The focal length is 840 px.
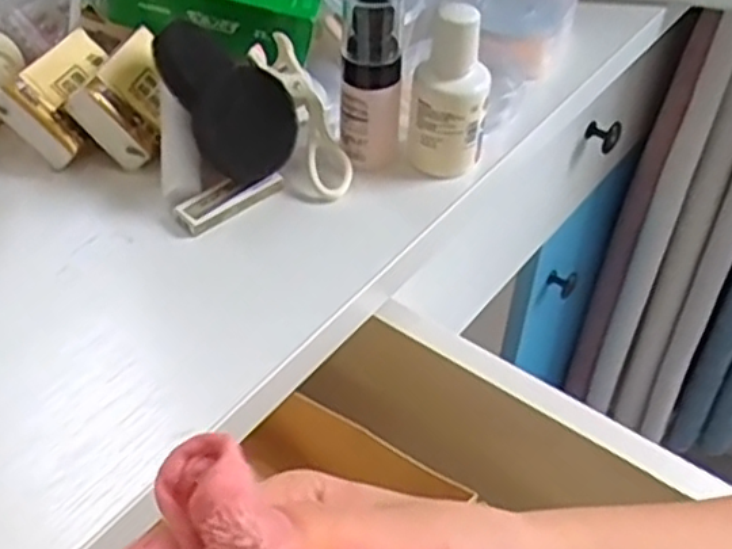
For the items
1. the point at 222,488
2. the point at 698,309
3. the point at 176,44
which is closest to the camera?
the point at 222,488

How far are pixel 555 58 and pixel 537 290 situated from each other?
31.4cm

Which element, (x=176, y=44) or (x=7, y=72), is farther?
(x=7, y=72)

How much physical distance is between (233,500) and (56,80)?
1.253 feet

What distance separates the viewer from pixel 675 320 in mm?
950

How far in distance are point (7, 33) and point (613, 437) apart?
16.71 inches

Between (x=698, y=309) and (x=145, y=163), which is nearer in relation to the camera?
(x=145, y=163)

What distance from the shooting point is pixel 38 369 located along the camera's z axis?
0.415 metres

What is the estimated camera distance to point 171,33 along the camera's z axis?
44.4cm

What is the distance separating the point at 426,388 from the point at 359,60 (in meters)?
0.185

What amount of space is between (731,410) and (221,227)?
0.806 meters

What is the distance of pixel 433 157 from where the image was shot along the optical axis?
1.560ft

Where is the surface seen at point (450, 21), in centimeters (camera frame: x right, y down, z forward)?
(4.3, -12.9, 43.5)

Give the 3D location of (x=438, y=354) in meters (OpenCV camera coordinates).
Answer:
(0.039, 0.043, 0.456)

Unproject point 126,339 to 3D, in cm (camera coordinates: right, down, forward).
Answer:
(-12.3, 3.3, 42.5)

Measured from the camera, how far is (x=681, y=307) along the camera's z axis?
3.073ft

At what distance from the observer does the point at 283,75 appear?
1.615 ft

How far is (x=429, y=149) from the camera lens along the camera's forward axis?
473 millimetres

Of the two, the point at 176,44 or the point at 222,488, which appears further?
the point at 176,44

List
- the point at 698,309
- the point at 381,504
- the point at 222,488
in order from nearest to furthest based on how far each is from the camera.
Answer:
the point at 222,488, the point at 381,504, the point at 698,309

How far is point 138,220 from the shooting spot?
0.454 m

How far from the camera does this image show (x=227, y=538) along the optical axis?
160 millimetres

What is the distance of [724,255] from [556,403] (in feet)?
1.741
